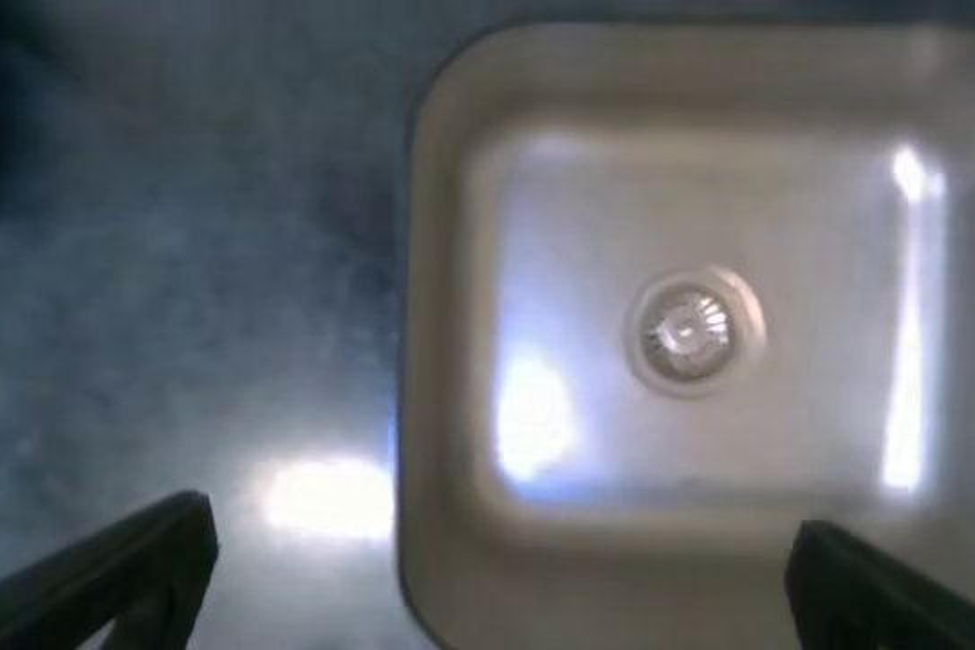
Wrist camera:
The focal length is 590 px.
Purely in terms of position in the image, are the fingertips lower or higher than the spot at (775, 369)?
In the image, the fingertips appear lower than the spot at (775, 369).
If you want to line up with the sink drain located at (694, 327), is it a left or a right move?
That's right.
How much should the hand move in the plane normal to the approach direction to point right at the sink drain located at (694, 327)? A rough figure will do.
It's 11 centimeters to the right and 8 centimeters down in the gripper's frame.
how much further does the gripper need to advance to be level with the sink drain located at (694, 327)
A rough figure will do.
23 centimeters or so.
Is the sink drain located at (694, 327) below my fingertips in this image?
No.
